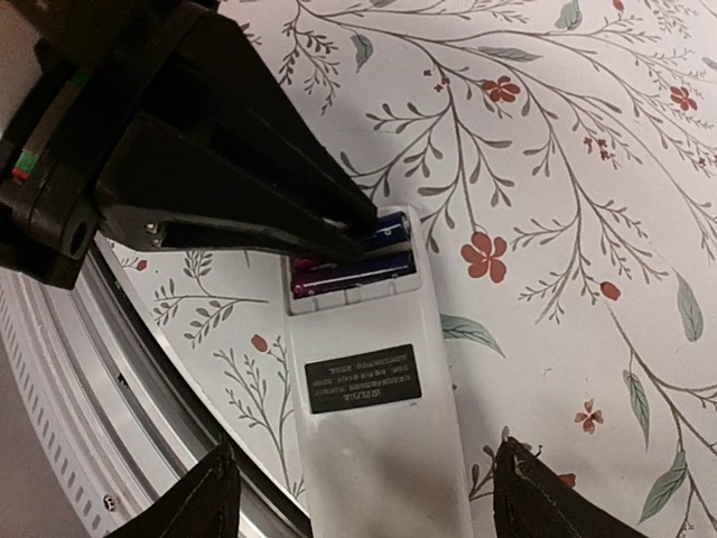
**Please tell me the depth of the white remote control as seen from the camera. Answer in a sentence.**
The white remote control lies at roughly 0.111 metres from the camera.

